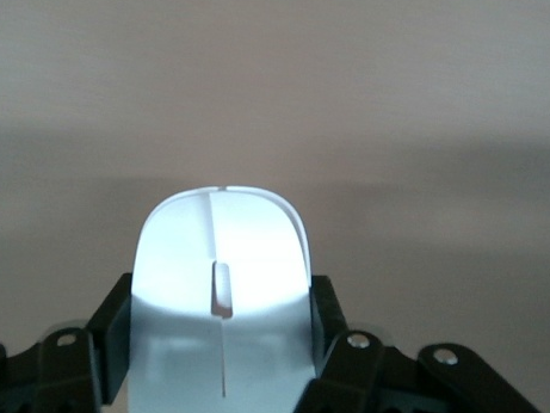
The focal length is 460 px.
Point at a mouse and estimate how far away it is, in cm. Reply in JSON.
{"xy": [221, 295], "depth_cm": 13.0}
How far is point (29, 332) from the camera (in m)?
0.25
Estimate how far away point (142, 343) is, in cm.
12.9
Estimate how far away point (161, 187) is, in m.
0.24
